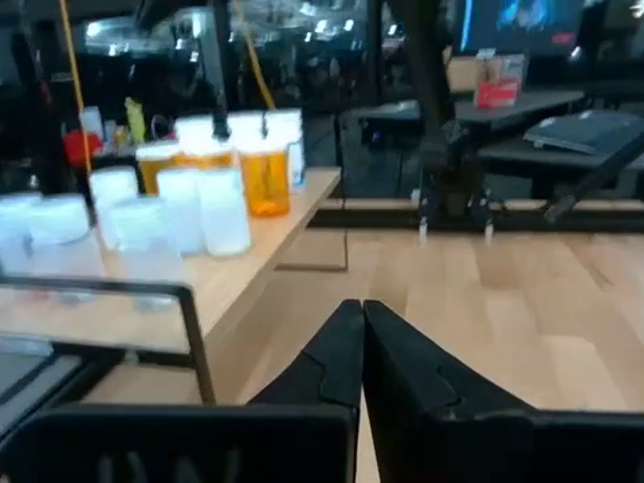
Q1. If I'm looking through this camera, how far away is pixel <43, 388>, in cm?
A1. Close to 39.2 centimetres.

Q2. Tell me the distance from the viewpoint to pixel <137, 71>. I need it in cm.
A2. It's 264.9 centimetres away.

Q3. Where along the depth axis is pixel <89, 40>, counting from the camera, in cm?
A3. Approximately 254.2 centimetres.

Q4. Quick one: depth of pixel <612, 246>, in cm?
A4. Around 63.6 centimetres.

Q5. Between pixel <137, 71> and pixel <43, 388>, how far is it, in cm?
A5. Close to 268.9 centimetres.

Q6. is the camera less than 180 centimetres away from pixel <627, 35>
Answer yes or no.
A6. no

